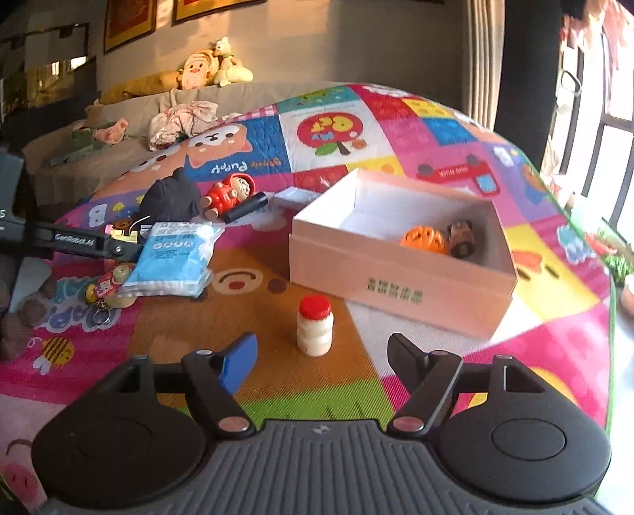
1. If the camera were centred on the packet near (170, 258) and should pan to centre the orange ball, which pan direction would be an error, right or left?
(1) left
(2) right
1
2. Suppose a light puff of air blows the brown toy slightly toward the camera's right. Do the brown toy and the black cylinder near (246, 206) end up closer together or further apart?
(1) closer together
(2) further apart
2
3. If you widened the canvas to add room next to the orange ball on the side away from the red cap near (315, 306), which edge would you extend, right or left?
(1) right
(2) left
1
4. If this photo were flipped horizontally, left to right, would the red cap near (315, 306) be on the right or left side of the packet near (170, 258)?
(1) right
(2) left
2
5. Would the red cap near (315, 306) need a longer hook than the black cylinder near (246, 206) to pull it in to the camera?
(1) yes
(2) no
2
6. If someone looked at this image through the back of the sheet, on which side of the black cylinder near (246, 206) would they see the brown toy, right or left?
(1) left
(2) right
1
